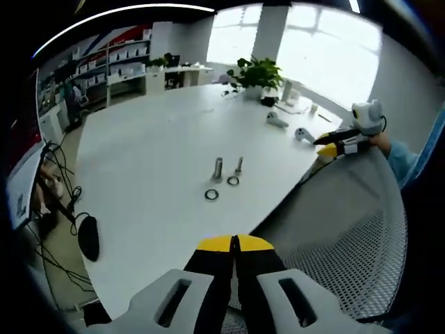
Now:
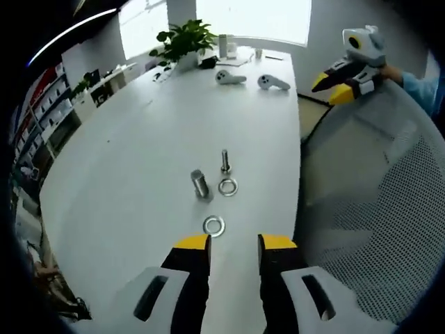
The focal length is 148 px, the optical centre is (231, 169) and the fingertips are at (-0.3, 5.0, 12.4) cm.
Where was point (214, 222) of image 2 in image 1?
[213, 193]
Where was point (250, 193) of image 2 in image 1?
[246, 192]
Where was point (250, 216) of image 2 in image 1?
[237, 203]
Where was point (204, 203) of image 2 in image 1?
[213, 181]
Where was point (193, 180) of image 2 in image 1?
[216, 161]
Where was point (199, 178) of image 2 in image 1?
[220, 162]
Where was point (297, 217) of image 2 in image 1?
[266, 219]
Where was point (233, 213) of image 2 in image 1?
[229, 196]
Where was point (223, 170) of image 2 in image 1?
[236, 171]
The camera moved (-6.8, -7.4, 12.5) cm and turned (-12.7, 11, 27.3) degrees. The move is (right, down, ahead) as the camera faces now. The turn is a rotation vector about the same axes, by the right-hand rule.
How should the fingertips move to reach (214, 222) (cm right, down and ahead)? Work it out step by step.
Match in image 1: (213, 193)
Lens distortion: small
With the camera's turn undone = (213, 193) rotated by (12.7, -11, -27.3) degrees = (190, 174)
Parallax in y = 174 - 222 = -48 px
Pixels from centre = 174 - 169 = 5 px
Depth = (focal length × move down - pixels from centre × move ahead) / parallax = (148 × (-7.4) - 5 × 12.5) / (-48) = (-1095.2 - 62.5) / (-48) = -1157.7 / (-48) = 24.1 cm
Right of the camera ≈ -3.0 cm
Down from the camera ≈ 9.1 cm
From the fingertips = (right, down, depth) - fingertips = (-3.0, 9.1, 24.1) - (-0.3, 5.0, 12.4) = (-2.7, 4.1, 11.7) cm
Between the fingers? no
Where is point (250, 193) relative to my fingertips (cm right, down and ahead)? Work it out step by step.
Match in image 1: (246, 192)
Lens distortion: small
With the camera's turn undone = (246, 192) rotated by (12.7, -11, -27.3) degrees = (220, 157)
Parallax in y = 157 - 193 = -36 px
Pixels from centre = 157 - 169 = -12 px
Depth = (focal length × move down - pixels from centre × move ahead) / parallax = (148 × (-7.4) - (-12) × 12.5) / (-36) = (-1095.2 - (-150)) / (-36) = -945.2 / (-36) = 26.3 cm
Right of the camera = (x - centre x) × depth / focal length = (250 - 231) × 26.3 / 148 = 3.4 cm
Down from the camera = (y - centre y) × depth / focal length = (193 - 169) × 26.3 / 148 = 4.3 cm
From the fingertips = (right, down, depth) - fingertips = (3.4, 4.3, 26.3) - (-0.3, 5.0, 12.4) = (3.7, -0.7, 13.9) cm
Between the fingers? no
